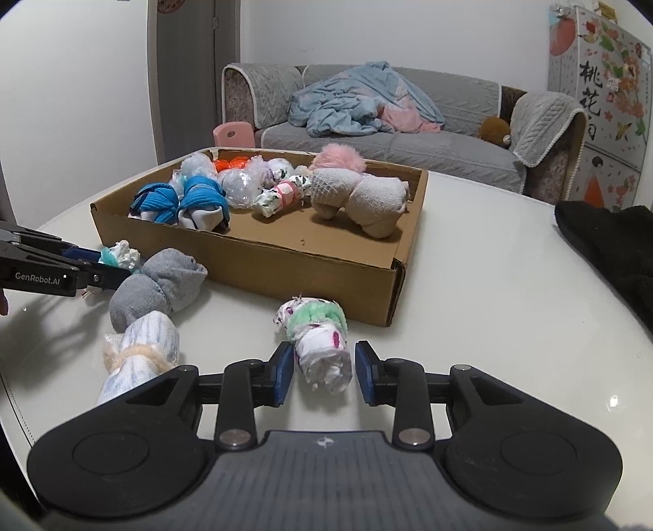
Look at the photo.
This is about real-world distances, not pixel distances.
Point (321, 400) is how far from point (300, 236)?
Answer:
Roughly 6.7 in.
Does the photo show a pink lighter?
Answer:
no
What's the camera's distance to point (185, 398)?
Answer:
The depth is 2.8 in.
